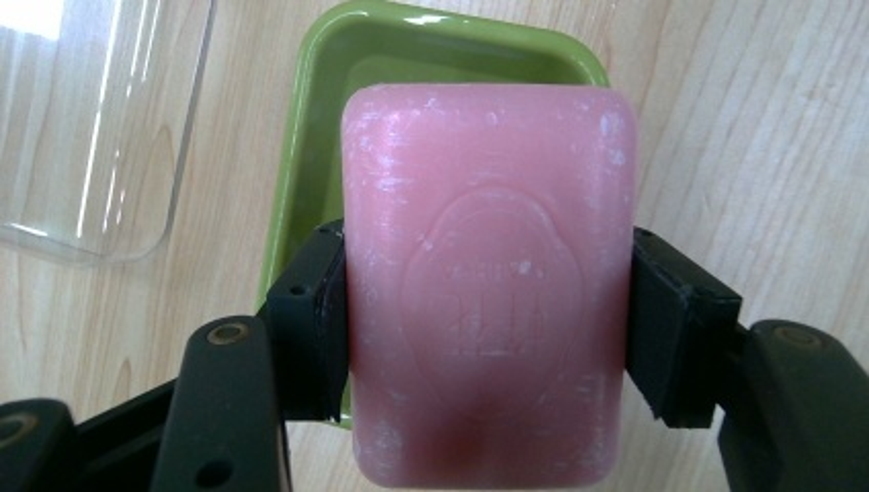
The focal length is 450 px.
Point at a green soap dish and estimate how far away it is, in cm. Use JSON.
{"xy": [376, 42], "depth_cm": 13.0}
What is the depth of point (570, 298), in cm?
7.1
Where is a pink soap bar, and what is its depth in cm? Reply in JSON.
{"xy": [490, 167], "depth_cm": 6.7}
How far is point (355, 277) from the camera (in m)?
0.073
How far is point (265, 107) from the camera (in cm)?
17.2
